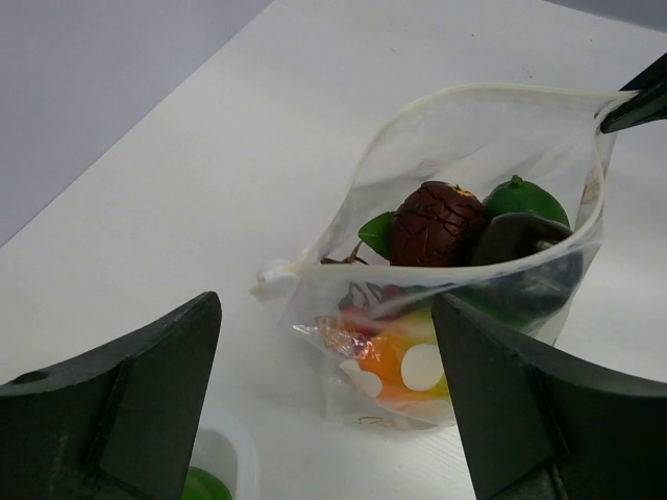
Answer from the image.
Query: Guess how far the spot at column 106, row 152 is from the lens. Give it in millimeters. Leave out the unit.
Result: 500
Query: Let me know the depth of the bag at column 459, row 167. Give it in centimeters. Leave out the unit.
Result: 27.1
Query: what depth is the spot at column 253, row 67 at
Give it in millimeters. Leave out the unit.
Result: 568
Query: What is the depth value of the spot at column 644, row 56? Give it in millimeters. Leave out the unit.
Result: 552
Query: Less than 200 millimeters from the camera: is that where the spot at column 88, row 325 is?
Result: no
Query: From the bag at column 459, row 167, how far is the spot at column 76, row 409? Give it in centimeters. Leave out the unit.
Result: 25.4
